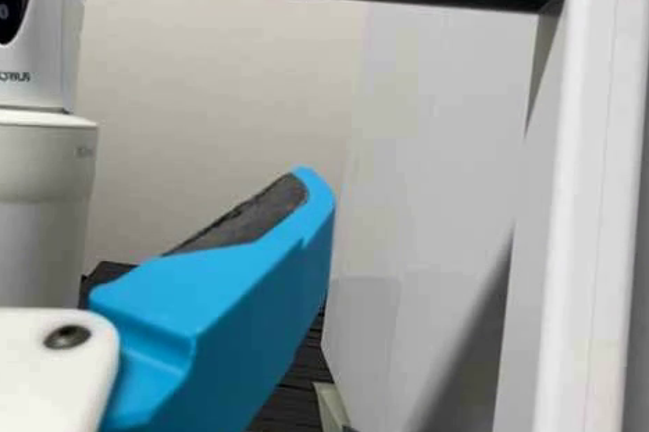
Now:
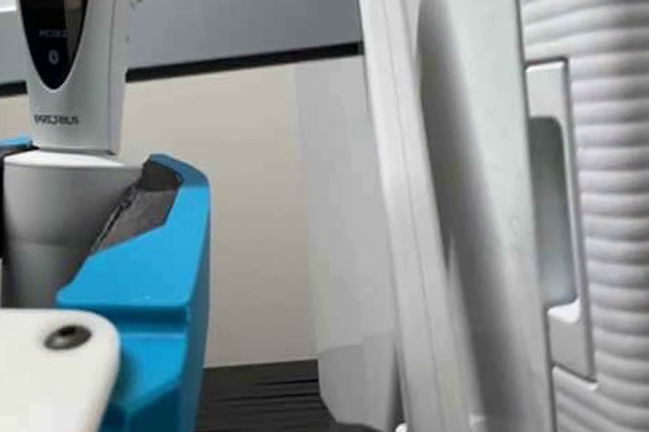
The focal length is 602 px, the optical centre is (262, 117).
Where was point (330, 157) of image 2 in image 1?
[401, 107]
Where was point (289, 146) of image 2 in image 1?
[331, 57]
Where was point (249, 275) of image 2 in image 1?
[260, 184]
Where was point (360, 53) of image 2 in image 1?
[545, 13]
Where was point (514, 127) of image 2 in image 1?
out of view
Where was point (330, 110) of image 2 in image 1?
[416, 49]
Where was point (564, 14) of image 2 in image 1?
out of view
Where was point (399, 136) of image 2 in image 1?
[598, 174]
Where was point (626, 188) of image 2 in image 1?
out of view
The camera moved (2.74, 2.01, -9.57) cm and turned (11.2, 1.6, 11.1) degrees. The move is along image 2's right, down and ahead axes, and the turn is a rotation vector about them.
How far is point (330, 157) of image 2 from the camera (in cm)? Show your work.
Match in image 1: (401, 107)
Lens distortion: small
Without the rotation = (401, 107) rotated by (-11.2, -1.6, -11.1) degrees = (392, 199)
Parallax in x = 392 − 330 = 62 px
Pixels from centre = 392 − 262 = 130 px
Depth = (focal length × move right − pixels from centre × move ahead) ÷ parallax = (602 × 2.74 − 130 × (-9.57)) ÷ 62 = (1649.48 − (-1244.1)) ÷ 62 = 2893.58 ÷ 62 = 46.7 cm
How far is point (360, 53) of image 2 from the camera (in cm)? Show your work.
Match in image 1: (545, 13)
Lens distortion: small
Without the rotation = (545, 13) rotated by (-11.2, -1.6, -11.1) degrees = (506, 83)
Parallax in x = 506 − 360 = 146 px
Pixels from centre = 506 − 262 = 244 px
Depth = (focal length × move right − pixels from centre × move ahead) ÷ parallax = (602 × 2.74 − 244 × (-9.57)) ÷ 146 = (1649.48 − (-2335.08)) ÷ 146 = 3984.56 ÷ 146 = 27.3 cm
